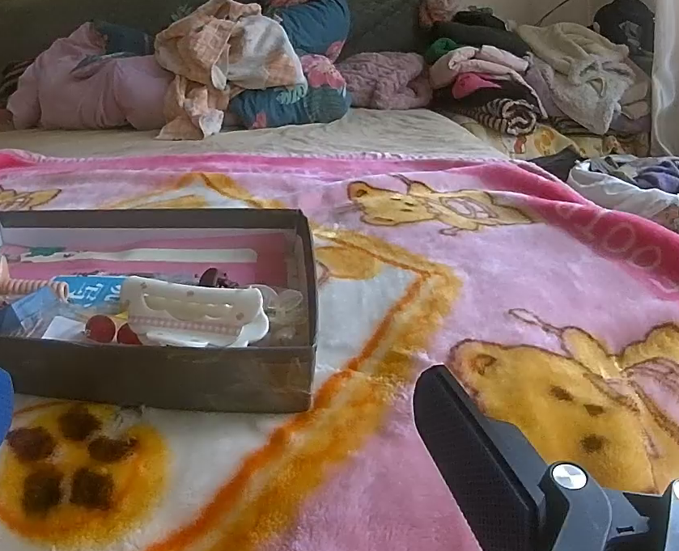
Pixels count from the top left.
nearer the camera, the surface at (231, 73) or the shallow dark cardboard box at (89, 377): The shallow dark cardboard box at (89, 377)
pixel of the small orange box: Not in this picture
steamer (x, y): Steamer not found
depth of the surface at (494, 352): 11 inches
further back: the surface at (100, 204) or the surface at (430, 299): The surface at (100, 204)
